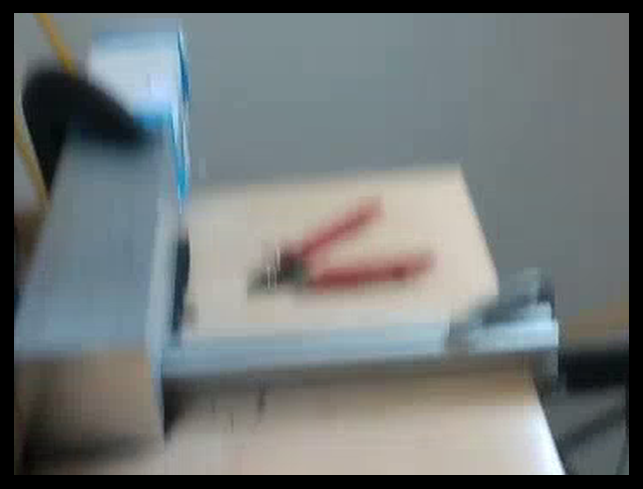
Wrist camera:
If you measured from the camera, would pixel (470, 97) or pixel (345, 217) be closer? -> pixel (345, 217)
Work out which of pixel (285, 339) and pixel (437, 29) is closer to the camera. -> pixel (285, 339)
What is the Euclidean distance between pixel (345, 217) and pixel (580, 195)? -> roughly 0.81 meters
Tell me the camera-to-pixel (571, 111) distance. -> roughly 1.49 meters
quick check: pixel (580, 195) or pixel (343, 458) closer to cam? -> pixel (343, 458)
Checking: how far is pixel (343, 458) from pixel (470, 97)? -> roughly 0.94 meters
